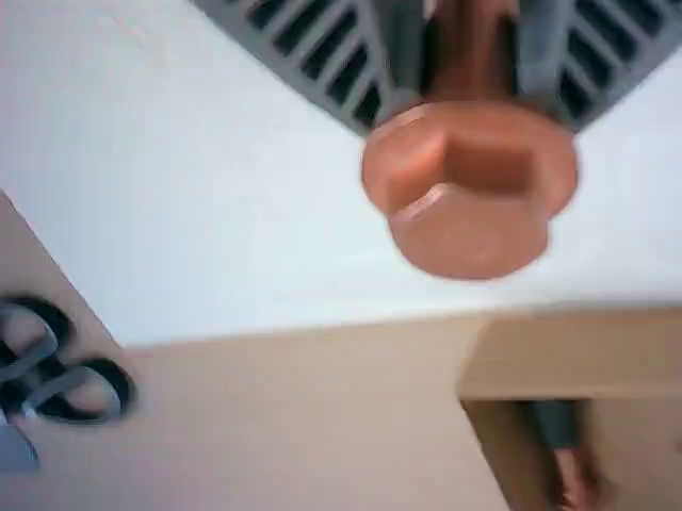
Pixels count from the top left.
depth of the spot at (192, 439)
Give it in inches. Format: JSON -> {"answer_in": 10.2}
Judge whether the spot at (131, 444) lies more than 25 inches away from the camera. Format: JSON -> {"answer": false}
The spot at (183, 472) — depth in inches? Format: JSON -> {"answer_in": 10.2}
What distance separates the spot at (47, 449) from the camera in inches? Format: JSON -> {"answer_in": 10.0}
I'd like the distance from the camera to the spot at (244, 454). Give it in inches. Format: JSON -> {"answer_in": 10.2}
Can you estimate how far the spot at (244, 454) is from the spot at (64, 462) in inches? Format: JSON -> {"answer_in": 3.7}
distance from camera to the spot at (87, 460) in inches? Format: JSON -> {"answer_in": 10.1}
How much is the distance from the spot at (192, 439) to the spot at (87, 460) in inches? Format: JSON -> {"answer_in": 2.2}
